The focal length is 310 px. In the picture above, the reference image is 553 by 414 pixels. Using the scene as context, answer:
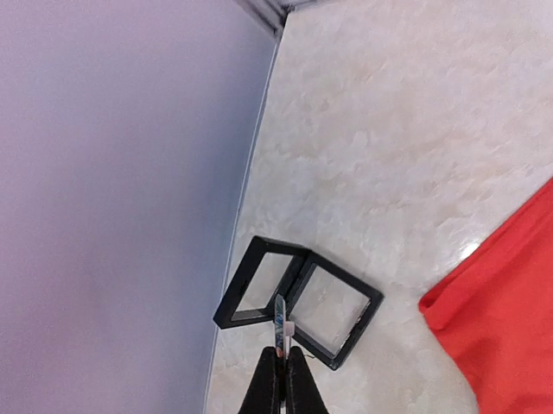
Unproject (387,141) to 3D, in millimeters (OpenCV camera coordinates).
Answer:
(85, -51, 222)

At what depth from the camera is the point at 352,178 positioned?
0.234 m

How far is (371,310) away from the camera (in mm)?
200

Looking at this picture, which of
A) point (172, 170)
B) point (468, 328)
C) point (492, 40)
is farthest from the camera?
point (172, 170)

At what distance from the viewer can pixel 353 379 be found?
197 mm

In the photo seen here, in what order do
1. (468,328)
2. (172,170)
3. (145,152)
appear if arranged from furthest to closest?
(172,170)
(145,152)
(468,328)

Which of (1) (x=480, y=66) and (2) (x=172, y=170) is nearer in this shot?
(1) (x=480, y=66)

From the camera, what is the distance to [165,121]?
0.888 feet

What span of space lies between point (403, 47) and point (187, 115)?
217 mm

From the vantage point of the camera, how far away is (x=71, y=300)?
204 mm

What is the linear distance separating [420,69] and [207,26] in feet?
0.764

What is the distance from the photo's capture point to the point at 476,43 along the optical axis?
18.7 centimetres

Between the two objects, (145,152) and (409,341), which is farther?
(145,152)

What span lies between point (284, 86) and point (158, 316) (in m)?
0.264

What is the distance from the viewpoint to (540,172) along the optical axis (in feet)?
0.490

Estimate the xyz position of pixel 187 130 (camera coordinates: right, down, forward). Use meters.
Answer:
(-0.091, -0.077, 0.292)

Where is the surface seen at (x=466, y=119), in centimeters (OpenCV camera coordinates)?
(13.8, -6.4, 18.7)

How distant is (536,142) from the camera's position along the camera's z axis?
15.3 centimetres

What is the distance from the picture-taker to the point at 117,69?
0.225 metres

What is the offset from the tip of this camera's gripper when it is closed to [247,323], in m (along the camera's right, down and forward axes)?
(-0.023, 0.034, 0.119)

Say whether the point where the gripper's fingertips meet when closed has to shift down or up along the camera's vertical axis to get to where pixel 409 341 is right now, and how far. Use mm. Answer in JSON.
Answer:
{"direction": "down", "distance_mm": 41}

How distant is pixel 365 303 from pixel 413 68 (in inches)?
7.55

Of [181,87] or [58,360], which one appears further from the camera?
[181,87]

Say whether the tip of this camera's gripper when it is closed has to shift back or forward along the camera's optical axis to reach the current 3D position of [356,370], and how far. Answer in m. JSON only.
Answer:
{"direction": "forward", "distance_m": 0.103}

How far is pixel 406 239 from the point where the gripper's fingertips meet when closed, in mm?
140

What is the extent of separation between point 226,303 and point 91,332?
140 millimetres

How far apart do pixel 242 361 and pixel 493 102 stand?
0.999 feet
